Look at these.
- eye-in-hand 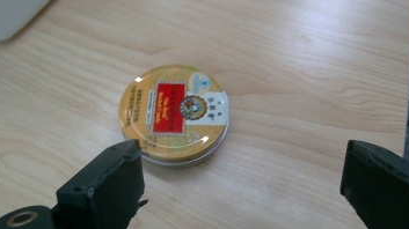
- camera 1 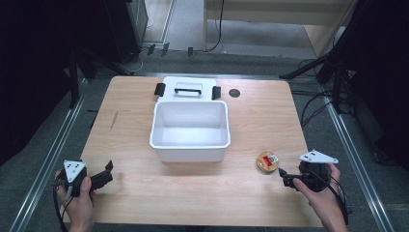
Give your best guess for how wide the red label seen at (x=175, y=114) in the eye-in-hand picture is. 0.015 meters, roughly.
